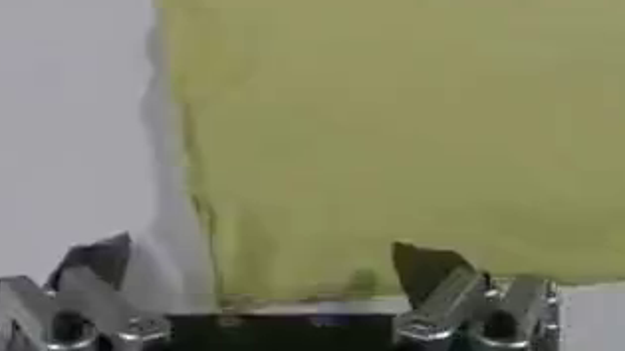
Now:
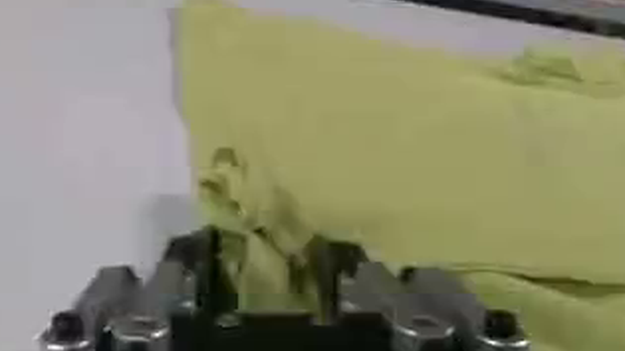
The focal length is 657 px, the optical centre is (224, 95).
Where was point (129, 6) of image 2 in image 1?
out of view
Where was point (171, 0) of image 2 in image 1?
out of view
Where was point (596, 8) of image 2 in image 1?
out of view
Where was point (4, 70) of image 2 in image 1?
out of view
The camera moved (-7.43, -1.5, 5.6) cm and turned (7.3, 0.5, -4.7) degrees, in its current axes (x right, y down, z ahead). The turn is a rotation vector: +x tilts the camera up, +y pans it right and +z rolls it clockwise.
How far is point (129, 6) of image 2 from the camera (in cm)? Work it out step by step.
Same point in image 1: out of view, so can't triangulate
Depth by eye ≈ 43.9 cm
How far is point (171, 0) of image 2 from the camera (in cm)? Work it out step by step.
Same point in image 1: out of view, so can't triangulate
Depth by eye ≈ 47.1 cm
